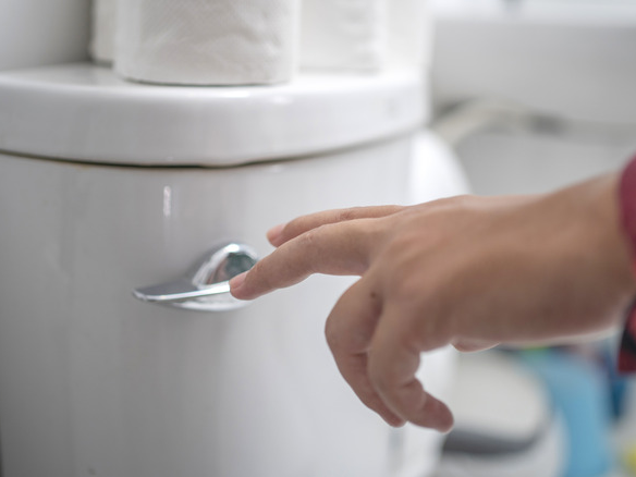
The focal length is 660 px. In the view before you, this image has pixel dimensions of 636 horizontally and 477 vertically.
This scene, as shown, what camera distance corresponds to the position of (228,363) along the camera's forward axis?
1.26 feet

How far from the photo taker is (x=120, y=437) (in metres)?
0.38

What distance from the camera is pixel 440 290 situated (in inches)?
9.3

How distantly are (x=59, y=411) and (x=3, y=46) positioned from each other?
0.24m

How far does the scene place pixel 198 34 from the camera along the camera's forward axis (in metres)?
0.36

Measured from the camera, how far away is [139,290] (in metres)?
0.35

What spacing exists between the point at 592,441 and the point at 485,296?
941mm

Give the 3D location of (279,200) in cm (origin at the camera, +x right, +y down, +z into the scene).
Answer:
(-2, -2, 38)

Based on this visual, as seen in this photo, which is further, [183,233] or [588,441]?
[588,441]

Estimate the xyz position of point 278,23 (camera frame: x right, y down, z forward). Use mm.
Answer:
(-23, -125, 384)

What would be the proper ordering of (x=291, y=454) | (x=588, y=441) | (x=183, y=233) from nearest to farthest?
(x=183, y=233) → (x=291, y=454) → (x=588, y=441)

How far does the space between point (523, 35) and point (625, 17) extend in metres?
0.13

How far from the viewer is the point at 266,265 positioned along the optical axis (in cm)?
30

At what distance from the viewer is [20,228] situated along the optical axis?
382mm

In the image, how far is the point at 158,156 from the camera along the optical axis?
0.35 m

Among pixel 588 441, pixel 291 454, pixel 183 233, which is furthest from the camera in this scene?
pixel 588 441

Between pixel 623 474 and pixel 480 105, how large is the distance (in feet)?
2.12

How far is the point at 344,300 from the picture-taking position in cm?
27

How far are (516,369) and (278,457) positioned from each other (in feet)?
2.16

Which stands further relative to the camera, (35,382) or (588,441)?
(588,441)

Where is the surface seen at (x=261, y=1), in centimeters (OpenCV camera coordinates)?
(-3, -13, 37)

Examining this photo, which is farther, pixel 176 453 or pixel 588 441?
pixel 588 441

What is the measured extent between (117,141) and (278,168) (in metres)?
0.09
